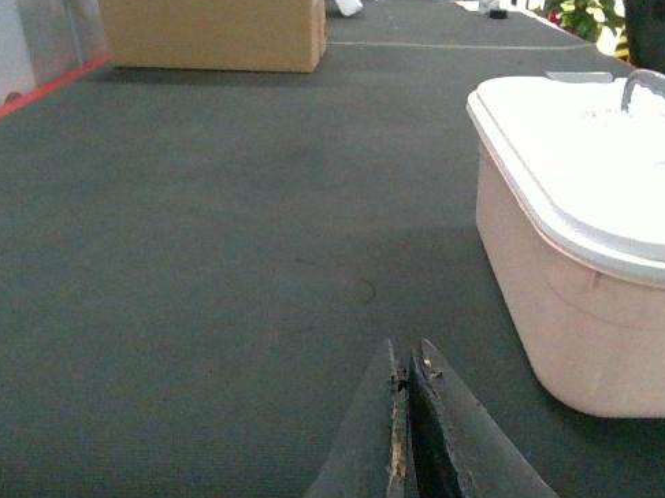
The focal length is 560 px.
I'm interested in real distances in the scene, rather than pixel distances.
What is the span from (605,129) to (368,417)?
40.9 cm

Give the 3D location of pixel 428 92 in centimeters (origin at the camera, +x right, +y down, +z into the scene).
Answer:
(18.8, -30.9, 106.9)

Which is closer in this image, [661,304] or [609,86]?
[661,304]

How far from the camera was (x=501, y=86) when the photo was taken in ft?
1.644

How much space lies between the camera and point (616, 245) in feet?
0.895

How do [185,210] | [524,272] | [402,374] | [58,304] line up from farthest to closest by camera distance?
[185,210] → [58,304] → [524,272] → [402,374]

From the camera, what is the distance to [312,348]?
1.432 feet

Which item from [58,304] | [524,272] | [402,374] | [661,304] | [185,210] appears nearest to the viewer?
[402,374]

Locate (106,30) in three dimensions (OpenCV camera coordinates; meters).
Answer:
(-0.482, -0.466, 1.178)

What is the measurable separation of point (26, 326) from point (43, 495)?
0.164 m

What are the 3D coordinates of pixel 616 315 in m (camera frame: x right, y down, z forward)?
(0.156, 0.037, 0.296)

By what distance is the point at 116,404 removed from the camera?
39.0cm

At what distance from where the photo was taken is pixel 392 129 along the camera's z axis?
883 millimetres

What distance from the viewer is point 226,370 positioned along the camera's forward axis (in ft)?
1.368

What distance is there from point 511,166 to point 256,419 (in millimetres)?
245

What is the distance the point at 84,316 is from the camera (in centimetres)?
47.2

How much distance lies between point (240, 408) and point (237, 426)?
1.5cm

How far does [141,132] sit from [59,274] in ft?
1.342

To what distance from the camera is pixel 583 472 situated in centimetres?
34.2

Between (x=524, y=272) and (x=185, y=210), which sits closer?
(x=524, y=272)

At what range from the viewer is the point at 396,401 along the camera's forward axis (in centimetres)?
8.2

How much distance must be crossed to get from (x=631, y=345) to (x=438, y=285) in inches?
8.38

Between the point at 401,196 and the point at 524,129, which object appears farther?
the point at 401,196
